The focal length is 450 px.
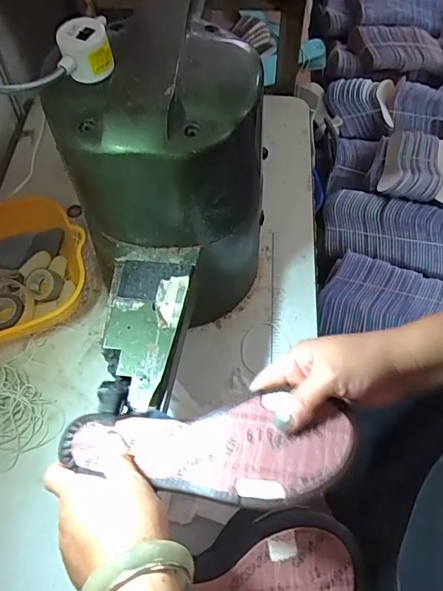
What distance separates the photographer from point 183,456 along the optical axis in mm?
352

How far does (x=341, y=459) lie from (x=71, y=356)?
40.8cm

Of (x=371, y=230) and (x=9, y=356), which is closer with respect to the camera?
(x=9, y=356)

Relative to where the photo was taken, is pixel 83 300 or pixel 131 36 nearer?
pixel 131 36

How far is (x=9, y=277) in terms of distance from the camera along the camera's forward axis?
65.2 centimetres

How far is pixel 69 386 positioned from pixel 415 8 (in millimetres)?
1937

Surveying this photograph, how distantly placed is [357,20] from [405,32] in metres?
0.190

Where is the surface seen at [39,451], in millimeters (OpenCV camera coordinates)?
(-226, 194, 556)

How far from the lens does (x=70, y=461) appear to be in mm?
370

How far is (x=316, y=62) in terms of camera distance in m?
1.223

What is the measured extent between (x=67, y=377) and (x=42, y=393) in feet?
0.117

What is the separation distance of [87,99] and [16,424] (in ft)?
1.331

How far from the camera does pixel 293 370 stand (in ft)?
1.198

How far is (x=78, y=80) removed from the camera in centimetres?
37.9

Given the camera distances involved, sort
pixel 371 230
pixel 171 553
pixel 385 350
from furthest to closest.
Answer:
1. pixel 371 230
2. pixel 385 350
3. pixel 171 553

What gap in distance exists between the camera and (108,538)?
0.282 metres

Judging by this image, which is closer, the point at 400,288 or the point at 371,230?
the point at 400,288

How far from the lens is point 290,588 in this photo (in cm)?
39.2

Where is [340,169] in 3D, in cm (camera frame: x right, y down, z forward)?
(39.5, -41.6, 147.7)

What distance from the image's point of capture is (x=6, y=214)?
64.0 centimetres

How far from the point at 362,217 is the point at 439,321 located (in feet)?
3.395

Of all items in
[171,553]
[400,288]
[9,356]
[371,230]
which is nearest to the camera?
[171,553]

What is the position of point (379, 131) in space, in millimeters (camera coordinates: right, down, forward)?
(526, -545, 1487)
